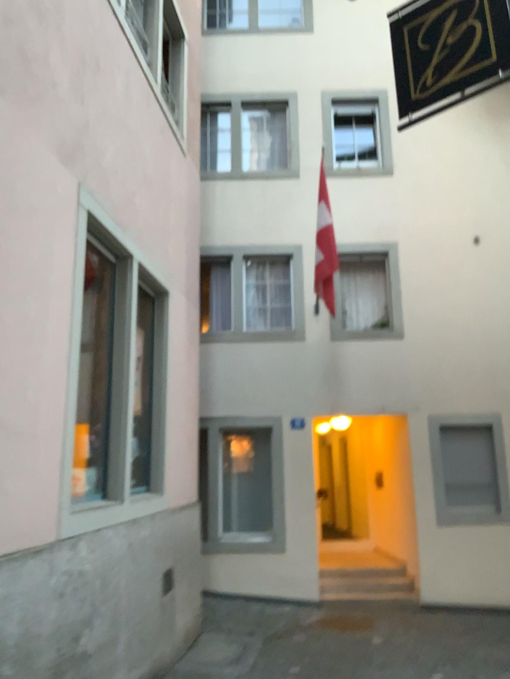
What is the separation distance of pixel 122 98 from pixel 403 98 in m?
3.26

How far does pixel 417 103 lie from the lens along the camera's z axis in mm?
2447

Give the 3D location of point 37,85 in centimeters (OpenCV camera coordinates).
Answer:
(-125, -143, 332)

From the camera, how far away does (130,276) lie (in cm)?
488

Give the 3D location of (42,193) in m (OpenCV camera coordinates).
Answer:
(-1.24, -0.81, 3.36)

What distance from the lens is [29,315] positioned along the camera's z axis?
316 cm

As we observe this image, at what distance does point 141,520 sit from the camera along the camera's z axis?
4777mm

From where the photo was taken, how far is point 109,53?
4.66m

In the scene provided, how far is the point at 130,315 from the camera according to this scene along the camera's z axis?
481cm

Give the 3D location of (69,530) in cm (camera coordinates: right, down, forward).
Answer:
(-113, 122, 353)

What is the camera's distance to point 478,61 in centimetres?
226

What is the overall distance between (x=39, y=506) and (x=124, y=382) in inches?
63.9

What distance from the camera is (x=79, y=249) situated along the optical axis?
12.5 feet

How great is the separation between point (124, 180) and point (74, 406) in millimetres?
1952

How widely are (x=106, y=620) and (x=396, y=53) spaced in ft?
12.8

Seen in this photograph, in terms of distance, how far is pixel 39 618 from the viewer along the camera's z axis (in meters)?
3.06
